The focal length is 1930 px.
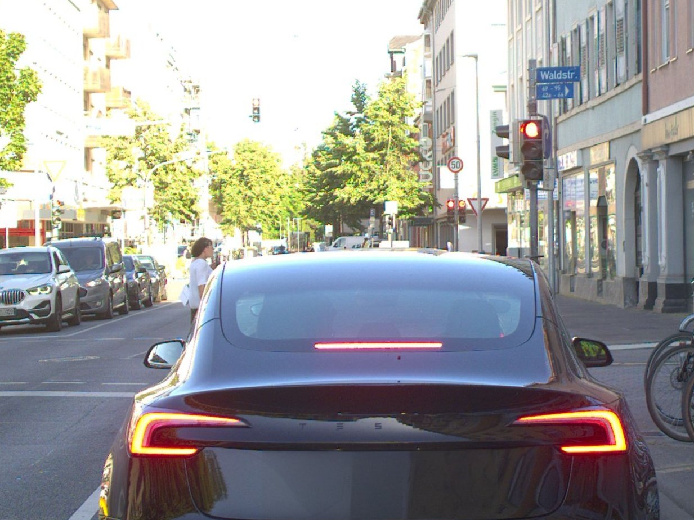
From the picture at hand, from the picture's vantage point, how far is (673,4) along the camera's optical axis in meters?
38.8

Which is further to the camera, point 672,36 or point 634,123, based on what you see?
point 634,123

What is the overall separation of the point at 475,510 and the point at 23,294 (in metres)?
29.4

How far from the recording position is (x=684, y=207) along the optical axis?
37.2 metres

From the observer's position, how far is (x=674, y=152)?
125 ft

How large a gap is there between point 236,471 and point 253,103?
194 ft

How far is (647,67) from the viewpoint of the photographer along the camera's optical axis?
41977 mm

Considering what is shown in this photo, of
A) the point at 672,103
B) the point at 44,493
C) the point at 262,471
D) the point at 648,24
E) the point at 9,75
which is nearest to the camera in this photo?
the point at 262,471

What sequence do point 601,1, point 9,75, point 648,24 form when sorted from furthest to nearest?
point 9,75, point 601,1, point 648,24

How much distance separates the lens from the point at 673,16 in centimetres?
3879

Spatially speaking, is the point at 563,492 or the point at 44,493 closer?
the point at 563,492

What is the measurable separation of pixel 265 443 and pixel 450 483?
56 centimetres

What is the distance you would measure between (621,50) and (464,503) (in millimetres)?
40312

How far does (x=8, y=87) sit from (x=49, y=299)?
736 inches

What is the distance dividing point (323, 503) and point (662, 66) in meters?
34.6

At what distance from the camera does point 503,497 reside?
5582mm

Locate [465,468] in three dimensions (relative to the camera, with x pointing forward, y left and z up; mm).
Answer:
(5744, -352, -619)

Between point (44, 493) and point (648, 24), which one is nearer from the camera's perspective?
point (44, 493)

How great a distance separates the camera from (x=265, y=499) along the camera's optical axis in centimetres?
580

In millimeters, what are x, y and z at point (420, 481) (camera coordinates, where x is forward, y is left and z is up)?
(5771, -221, -660)

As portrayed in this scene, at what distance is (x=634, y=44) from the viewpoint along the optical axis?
43.1m

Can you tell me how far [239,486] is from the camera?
228 inches

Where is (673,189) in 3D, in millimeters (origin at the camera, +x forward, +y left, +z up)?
(38904, -6606, 1424)
